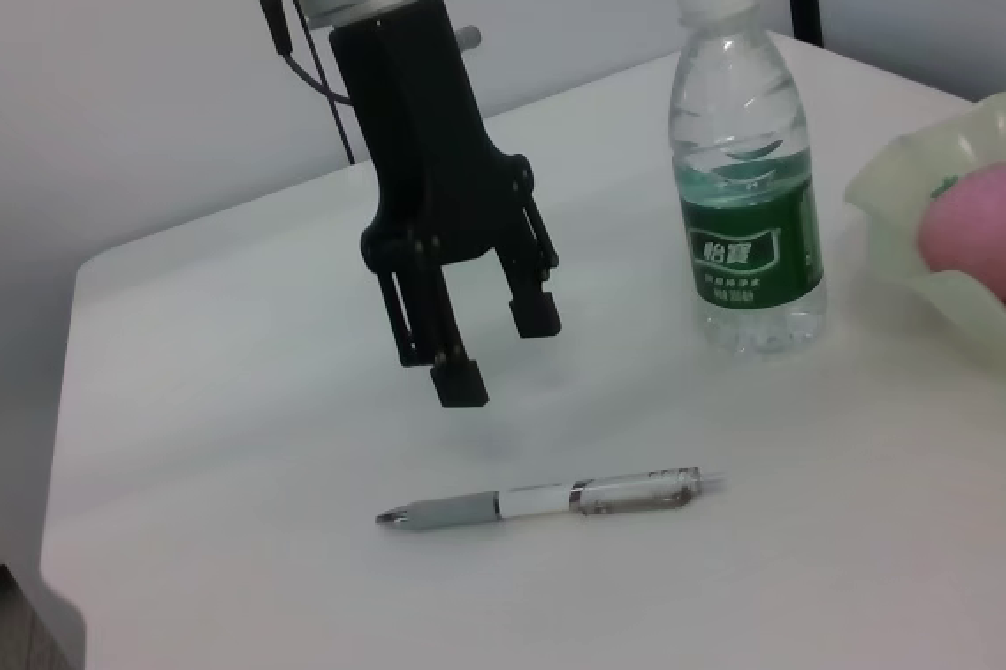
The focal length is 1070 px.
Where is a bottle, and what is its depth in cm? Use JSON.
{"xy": [738, 122], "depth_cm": 44.8}
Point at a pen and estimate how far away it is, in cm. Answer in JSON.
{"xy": [656, 490], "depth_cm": 43.7}
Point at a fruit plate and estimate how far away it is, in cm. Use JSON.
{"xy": [920, 163], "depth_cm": 53.1}
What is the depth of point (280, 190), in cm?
88.6
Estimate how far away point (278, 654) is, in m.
0.414
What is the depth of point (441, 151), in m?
0.402
